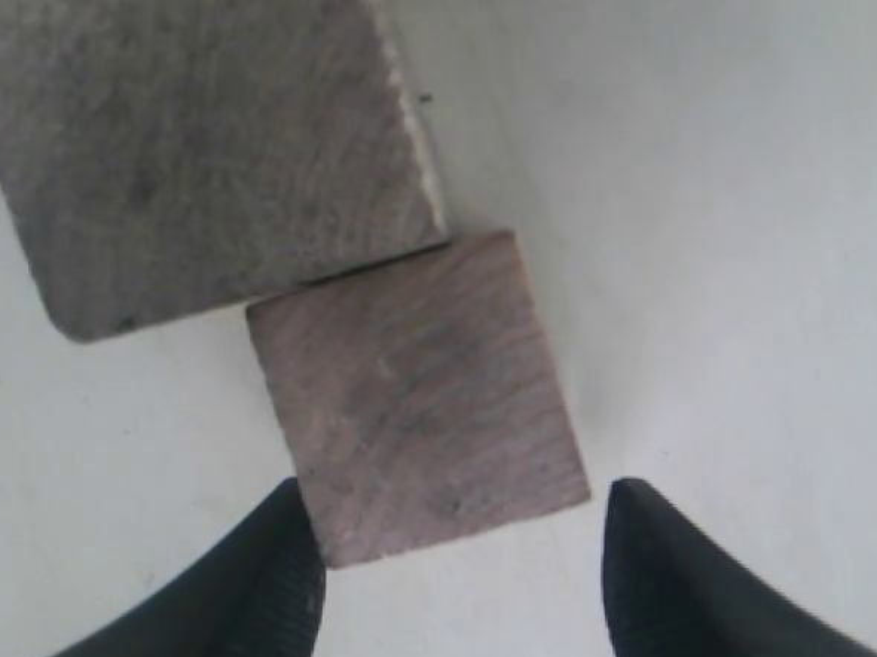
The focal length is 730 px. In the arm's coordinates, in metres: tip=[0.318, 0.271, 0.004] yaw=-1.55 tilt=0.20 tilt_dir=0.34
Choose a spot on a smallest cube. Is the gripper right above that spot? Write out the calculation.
Smallest cube: at (419, 402)
Going straight down, the gripper lands at: (475, 479)
Offset right in the picture ~ -0.006 m
Offset up in the picture ~ 0.027 m
Picture right, in the arm's axes = (cos(yaw), sin(yaw)) = (cos(-1.55), sin(-1.55)) = (0.021, -1.000)
Picture up, in the arm's axes = (-sin(yaw), cos(yaw)) = (1.000, 0.021)
Move = offset right * picture right + offset up * picture up = -0.006 * (0.021, -1.000) + 0.027 * (1.000, 0.021) = (0.027, 0.007) m
New position = tip + move = (0.318, 0.271) + (0.027, 0.007) = (0.345, 0.278) m
Distance to move = sqrt(0.027**2 + 0.007**2) = 0.028 m
Lined up (within 0.02 m)? 0.028 >= 0.02, so no
